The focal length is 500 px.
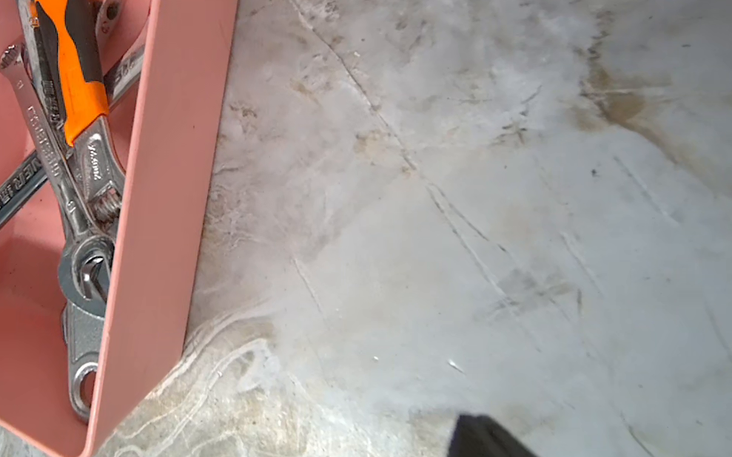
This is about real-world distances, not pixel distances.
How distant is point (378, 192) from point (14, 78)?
0.206 meters

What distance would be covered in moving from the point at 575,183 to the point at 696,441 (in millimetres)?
94

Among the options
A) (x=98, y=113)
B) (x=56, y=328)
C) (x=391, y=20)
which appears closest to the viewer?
(x=98, y=113)

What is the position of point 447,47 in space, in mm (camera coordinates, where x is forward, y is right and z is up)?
(233, 34, 76)

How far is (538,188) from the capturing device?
233 millimetres

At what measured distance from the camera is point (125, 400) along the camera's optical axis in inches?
8.12

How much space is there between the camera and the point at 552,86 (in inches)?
9.00

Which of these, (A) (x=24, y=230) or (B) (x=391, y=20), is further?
(A) (x=24, y=230)

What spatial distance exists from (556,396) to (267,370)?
0.406 ft

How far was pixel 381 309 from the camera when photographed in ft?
0.815

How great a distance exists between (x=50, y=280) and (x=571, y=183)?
279 mm

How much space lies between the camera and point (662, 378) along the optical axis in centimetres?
23.3

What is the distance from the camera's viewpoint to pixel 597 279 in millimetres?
233

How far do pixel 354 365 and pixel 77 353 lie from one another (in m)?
0.129

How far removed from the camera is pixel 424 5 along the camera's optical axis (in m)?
0.233

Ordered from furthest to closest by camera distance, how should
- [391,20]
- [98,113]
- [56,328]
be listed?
[56,328] > [391,20] > [98,113]

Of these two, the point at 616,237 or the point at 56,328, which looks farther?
the point at 56,328

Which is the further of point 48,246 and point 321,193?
point 48,246

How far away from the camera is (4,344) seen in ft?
0.777

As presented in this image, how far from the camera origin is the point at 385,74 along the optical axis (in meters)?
0.238

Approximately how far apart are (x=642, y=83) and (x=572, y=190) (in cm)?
4.4

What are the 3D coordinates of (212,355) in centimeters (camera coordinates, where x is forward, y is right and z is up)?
(26.5, -8.3, -6.4)

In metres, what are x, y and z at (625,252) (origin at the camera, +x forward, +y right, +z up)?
(0.231, 0.093, -0.006)
